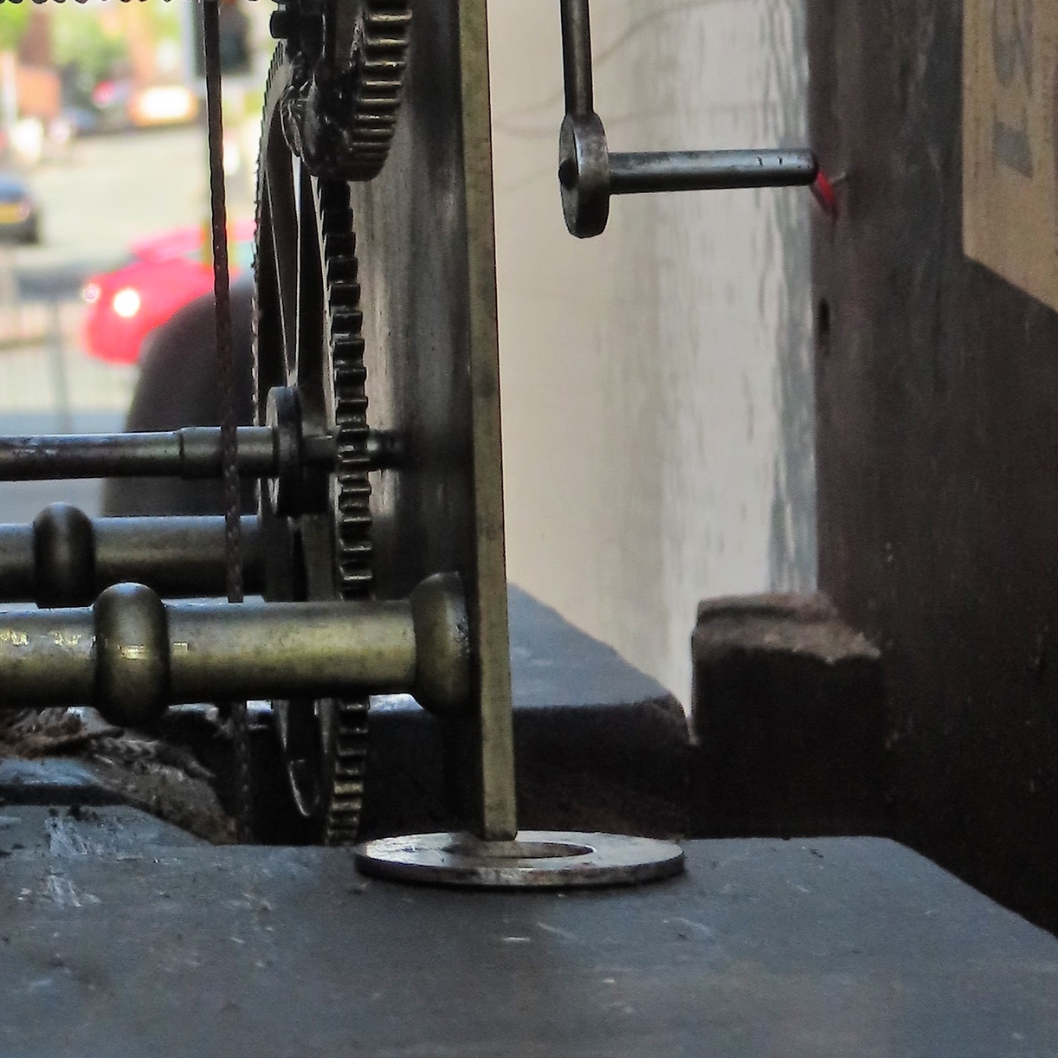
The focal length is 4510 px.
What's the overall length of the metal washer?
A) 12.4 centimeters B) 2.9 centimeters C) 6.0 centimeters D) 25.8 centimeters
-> B
